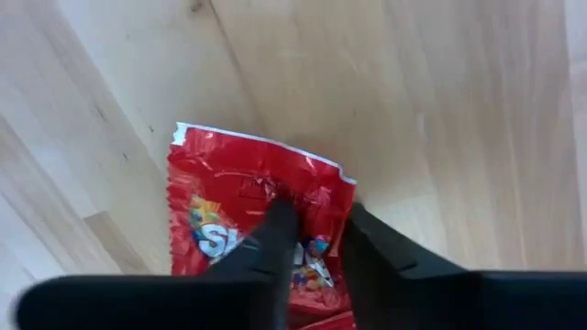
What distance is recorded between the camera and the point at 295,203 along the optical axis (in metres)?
0.089

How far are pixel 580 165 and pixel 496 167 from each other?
2.4 centimetres

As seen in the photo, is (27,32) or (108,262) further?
(108,262)

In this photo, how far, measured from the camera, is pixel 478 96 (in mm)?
85

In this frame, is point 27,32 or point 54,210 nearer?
point 27,32

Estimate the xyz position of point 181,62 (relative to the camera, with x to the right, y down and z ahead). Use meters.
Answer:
(-0.033, -0.030, 0.089)

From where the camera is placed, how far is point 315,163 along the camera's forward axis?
0.278 feet

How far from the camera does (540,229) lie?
9.8 centimetres

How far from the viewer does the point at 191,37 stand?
86 mm

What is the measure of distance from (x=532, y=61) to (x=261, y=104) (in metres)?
0.076

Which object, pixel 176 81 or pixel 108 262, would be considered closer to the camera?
pixel 176 81

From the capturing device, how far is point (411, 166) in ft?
0.310

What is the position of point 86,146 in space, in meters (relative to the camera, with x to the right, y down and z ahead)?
(-0.071, -0.006, 0.103)

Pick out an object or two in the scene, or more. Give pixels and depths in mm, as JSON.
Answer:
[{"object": "red candy packet", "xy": [239, 211], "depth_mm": 91}]

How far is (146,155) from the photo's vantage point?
102mm

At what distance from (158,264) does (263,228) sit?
0.220 ft

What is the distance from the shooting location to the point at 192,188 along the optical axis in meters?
0.091

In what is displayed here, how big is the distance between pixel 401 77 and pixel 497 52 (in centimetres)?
2.6
